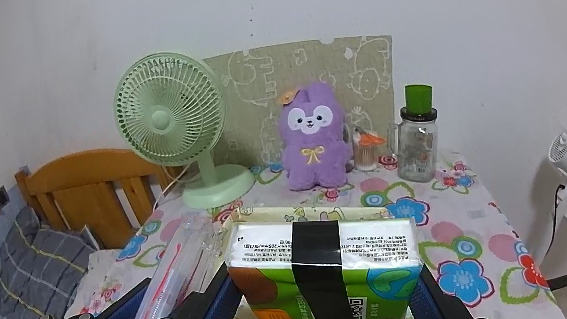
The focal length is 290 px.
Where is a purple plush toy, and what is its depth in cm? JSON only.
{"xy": [316, 155], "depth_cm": 55.3}
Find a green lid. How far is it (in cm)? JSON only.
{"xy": [419, 96], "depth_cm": 48.1}
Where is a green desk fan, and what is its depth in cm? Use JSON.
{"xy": [170, 104], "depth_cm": 41.4}
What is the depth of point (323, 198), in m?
0.547
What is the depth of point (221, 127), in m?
0.486
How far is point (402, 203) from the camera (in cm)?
50.3
